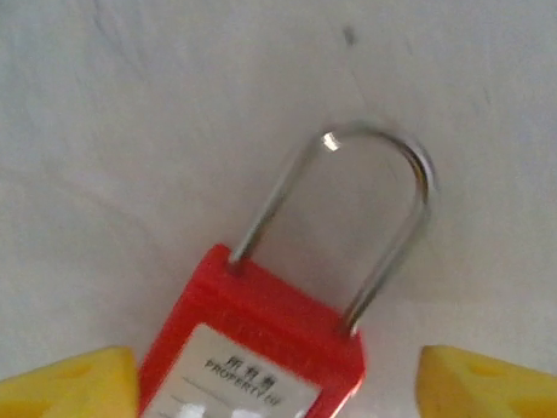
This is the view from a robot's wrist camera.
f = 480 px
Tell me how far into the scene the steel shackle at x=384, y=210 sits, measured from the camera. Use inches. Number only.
4.1

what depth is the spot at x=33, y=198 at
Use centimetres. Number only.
10.9

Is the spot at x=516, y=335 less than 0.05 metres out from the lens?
no

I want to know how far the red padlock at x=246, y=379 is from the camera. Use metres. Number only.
0.100

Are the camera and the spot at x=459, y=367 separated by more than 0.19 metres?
no

